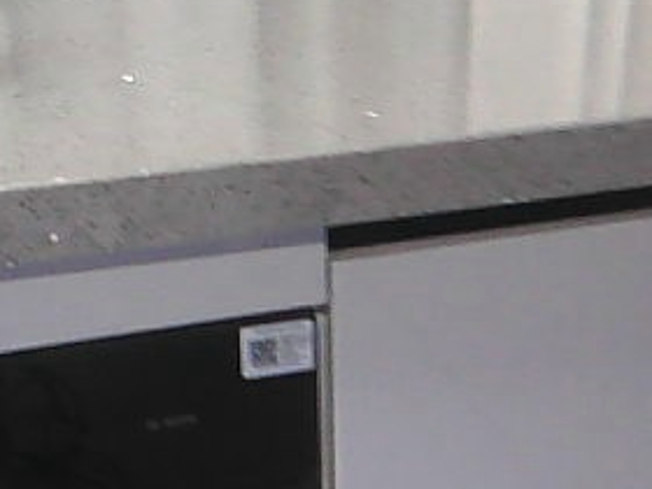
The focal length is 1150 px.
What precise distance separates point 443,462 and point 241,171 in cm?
22.7

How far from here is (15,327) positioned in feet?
1.849

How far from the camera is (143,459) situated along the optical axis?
0.613 metres

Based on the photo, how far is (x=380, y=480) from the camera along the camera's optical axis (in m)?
0.660

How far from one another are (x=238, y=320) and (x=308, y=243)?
0.055 metres

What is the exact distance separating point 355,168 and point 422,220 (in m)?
0.056

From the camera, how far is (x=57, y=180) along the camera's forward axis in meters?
0.533

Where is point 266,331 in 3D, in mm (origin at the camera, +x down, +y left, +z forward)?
(46, 31, 605)

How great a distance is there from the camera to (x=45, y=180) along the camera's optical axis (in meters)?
0.532

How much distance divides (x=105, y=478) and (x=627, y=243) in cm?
31.7

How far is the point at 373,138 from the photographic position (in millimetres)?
582

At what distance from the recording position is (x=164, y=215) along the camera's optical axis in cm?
55.2

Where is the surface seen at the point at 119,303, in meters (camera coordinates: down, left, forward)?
(0.030, 0.103, 0.574)

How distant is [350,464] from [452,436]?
0.207ft

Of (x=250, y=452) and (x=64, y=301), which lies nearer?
(x=64, y=301)

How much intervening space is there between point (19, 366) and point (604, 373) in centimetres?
33.6

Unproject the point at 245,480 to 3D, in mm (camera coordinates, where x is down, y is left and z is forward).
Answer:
(132, 45, 636)

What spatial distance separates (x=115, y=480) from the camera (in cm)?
61.3

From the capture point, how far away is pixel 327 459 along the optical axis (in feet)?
2.113
